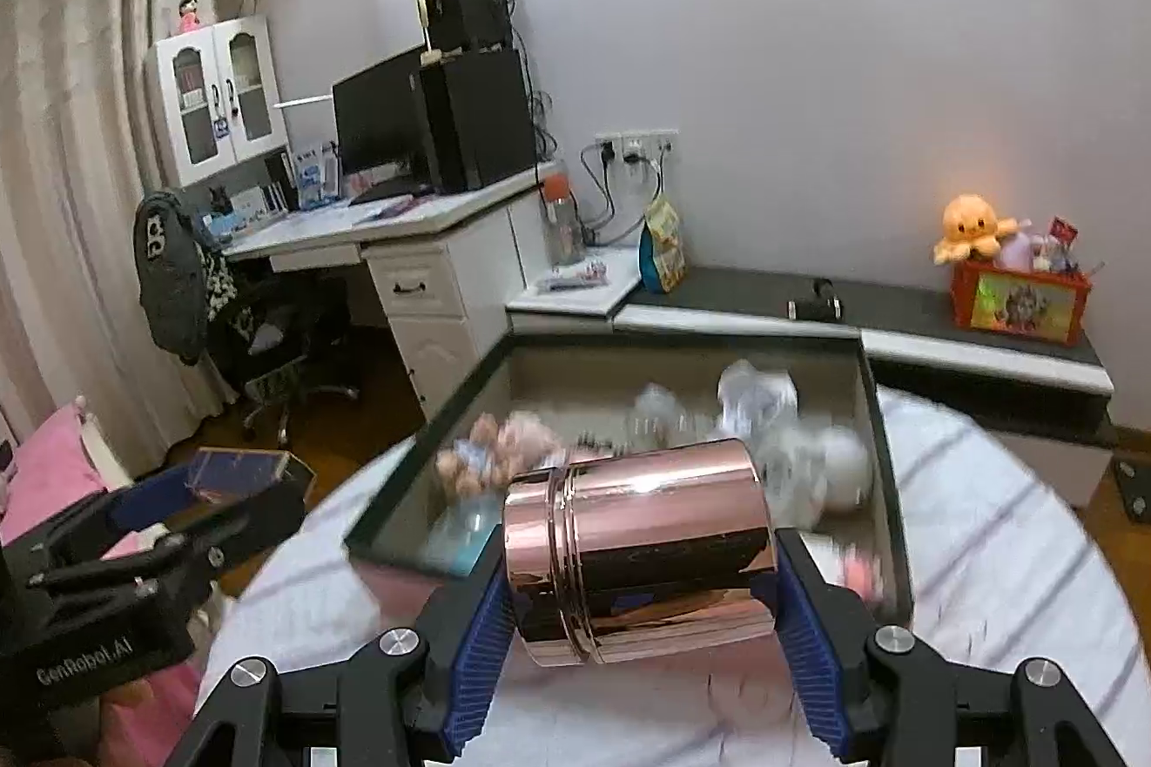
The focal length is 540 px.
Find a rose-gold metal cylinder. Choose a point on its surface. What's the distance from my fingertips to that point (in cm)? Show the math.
Where the fingertips would meet: at (646, 552), depth ≈ 12.9 cm
Rose-gold metal cylinder: at (631, 555), depth ≈ 9.8 cm
Forward = object depth - fingertip depth = 9.8 - 12.9 = -3.1 cm
Right of the fingertips ≈ -0.3 cm
Down from the fingertips ≈ -0.8 cm
Total distance = √(forward² + right² + down²) = √((-3.1)² + (-0.3)² + (-0.8)²) = 3.2 cm
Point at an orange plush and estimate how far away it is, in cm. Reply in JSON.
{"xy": [969, 222], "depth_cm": 97.2}
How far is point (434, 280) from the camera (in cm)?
118.2
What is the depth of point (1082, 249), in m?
0.99
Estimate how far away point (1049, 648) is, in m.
0.20
